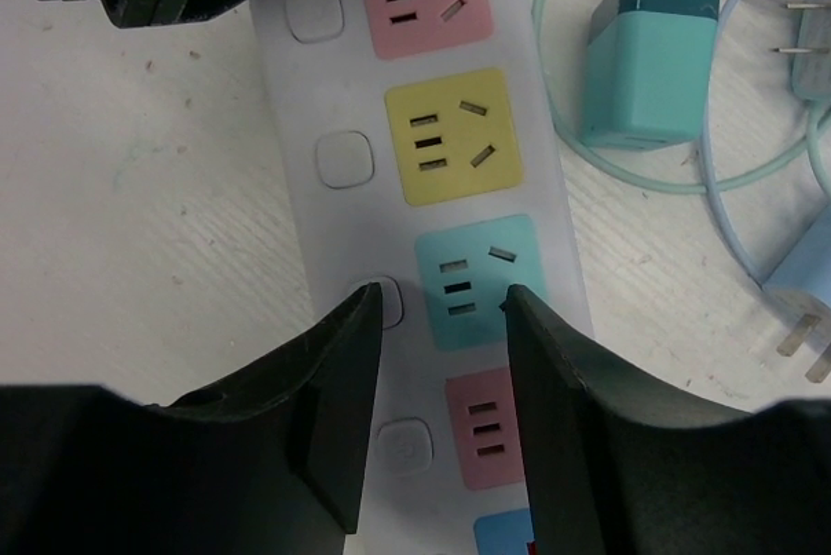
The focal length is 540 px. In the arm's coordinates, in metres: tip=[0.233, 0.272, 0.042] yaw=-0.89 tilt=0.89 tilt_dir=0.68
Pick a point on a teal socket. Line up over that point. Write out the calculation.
Teal socket: at (478, 280)
Going straight down, the gripper lands at: (442, 296)
Error right in the picture ≈ 0.010 m
Error up in the picture ≈ 0.005 m
Picture right, in the arm's axes = (cos(yaw), sin(yaw)) = (cos(-0.89), sin(-0.89)) = (0.629, -0.777)
Picture up, in the arm's axes = (-sin(yaw), cos(yaw)) = (0.777, 0.629)
Move = error right × picture right + error up × picture up = 0.010 × (0.629, -0.777) + 0.005 × (0.777, 0.629) = (0.010, -0.005) m
Target = tip + move = (0.233, 0.272) + (0.010, -0.005) = (0.243, 0.267) m
Distance to move = √(0.010² + (-0.005)²) = 0.011 m
Lined up already (within 0.02 m)? 0.011 < 0.02, so yes
